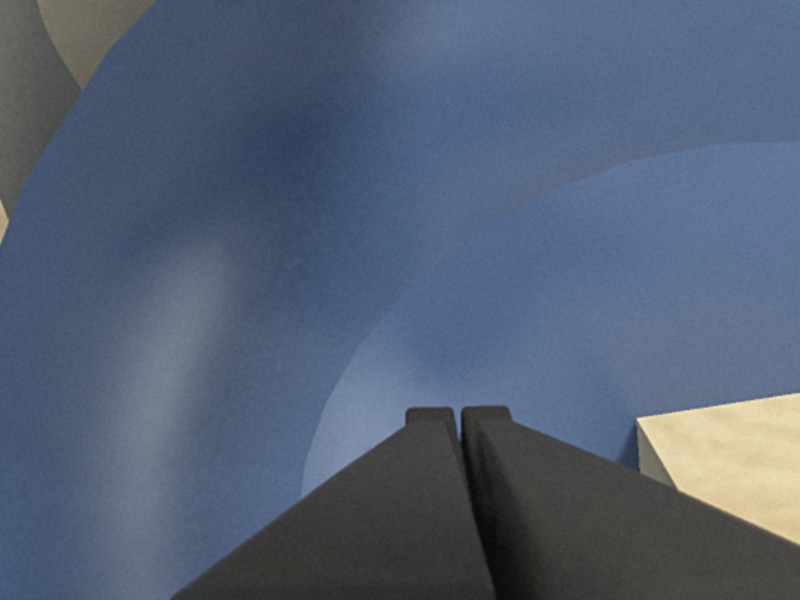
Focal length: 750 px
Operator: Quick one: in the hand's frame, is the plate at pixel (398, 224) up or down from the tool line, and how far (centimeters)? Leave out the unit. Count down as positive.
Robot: -3.1
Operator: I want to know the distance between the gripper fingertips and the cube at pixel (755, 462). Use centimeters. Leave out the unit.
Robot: 4.5
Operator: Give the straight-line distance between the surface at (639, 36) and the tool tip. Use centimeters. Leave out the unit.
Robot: 6.3
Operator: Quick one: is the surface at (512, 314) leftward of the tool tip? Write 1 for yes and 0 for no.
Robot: 0
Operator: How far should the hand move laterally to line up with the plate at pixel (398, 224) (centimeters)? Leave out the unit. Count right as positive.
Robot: -0.8
